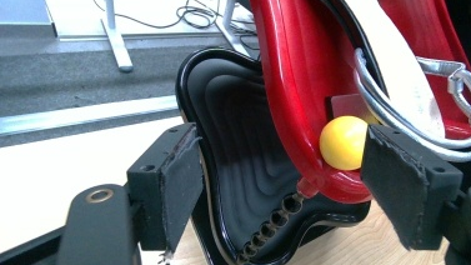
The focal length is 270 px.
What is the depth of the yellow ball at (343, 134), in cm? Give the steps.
Actual span: about 3.0 cm
Edges: (343, 116), (343, 169)
Apparent span = 169 - 116 = 53 px
Distance = focal length * actual span / apparent span = 270 * 3.0 / 53 = 15.3 cm
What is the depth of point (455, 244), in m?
0.07
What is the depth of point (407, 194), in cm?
7.8
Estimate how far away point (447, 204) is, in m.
0.07
